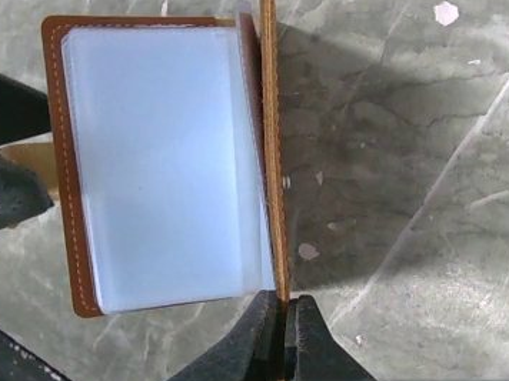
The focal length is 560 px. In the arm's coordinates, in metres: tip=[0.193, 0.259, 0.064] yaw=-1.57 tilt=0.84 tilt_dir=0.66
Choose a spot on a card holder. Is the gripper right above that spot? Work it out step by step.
Card holder: at (166, 126)
Going straight down, the gripper lands at: (391, 252)
Offset right in the picture ≈ -0.054 m
Offset up in the picture ≈ 0.043 m
Picture right, in the arm's axes = (cos(yaw), sin(yaw)) = (cos(-1.57), sin(-1.57)) = (0.001, -1.000)
Picture up, in the arm's axes = (-sin(yaw), cos(yaw)) = (1.000, 0.001)
Move = offset right × picture right + offset up × picture up = -0.054 × (0.001, -1.000) + 0.043 × (1.000, 0.001) = (0.043, 0.054) m
New position = tip + move = (0.193, 0.259) + (0.043, 0.054) = (0.236, 0.313) m
Length of the move = √(0.043² + 0.054²) = 0.069 m
Lined up (within 0.02 m)? 0.069 ≥ 0.02, so no
